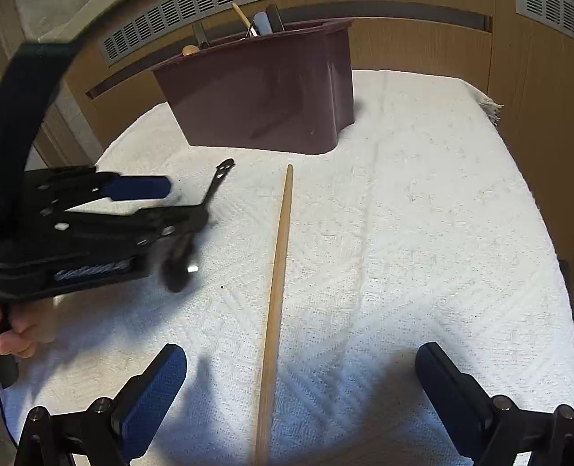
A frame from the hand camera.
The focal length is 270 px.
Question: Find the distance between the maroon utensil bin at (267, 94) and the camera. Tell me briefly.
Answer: From the lens, the maroon utensil bin at (267, 94) is about 191 millimeters away.

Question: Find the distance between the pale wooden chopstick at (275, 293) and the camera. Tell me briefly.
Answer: From the lens, the pale wooden chopstick at (275, 293) is about 140 millimeters away.

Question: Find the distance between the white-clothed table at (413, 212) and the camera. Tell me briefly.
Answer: From the lens, the white-clothed table at (413, 212) is about 156 millimeters away.

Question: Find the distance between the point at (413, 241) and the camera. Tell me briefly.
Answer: From the lens, the point at (413, 241) is about 142 millimeters away.

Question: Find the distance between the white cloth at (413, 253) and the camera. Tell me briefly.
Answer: From the lens, the white cloth at (413, 253) is about 137 millimeters away.

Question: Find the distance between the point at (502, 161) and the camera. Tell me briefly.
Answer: From the lens, the point at (502, 161) is about 174 millimeters away.

